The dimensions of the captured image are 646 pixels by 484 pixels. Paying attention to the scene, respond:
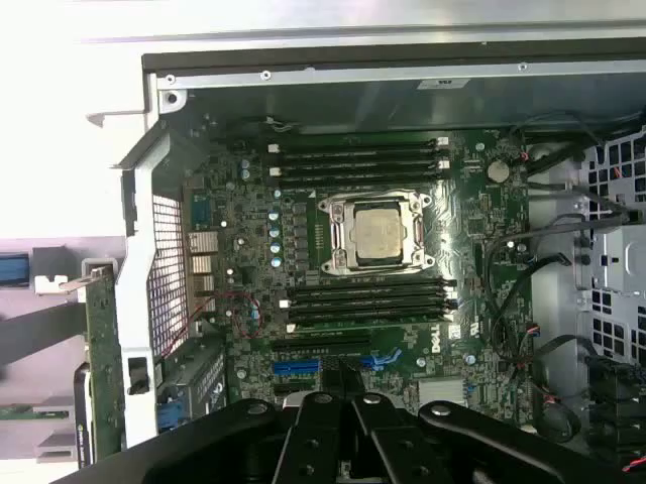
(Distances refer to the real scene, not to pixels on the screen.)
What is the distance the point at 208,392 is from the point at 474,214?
27.2 centimetres

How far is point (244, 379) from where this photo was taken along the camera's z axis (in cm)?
36.1

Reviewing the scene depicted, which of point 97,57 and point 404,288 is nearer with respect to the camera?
point 97,57

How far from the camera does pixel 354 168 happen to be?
355 millimetres

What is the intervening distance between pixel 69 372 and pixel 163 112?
294 millimetres

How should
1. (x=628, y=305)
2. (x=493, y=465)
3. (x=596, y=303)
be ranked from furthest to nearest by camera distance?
(x=596, y=303), (x=628, y=305), (x=493, y=465)

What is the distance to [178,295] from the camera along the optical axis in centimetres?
30.1

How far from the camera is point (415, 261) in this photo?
0.358 m

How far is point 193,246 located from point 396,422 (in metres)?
0.264

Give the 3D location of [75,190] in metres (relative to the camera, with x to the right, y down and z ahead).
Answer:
(-0.233, -0.053, 0.371)

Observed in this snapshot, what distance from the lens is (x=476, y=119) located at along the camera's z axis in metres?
0.331

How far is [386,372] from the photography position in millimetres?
364

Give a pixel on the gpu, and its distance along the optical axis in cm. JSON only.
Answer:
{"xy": [102, 353], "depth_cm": 30.7}

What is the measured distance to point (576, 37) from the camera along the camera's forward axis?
0.211 m

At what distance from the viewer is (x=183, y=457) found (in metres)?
0.081

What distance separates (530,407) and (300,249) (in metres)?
0.262

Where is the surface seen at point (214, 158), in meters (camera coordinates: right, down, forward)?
(-0.096, -0.078, 0.353)

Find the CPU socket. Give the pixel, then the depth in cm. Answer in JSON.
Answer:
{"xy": [375, 235], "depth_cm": 35.3}

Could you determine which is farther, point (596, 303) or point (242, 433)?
point (596, 303)
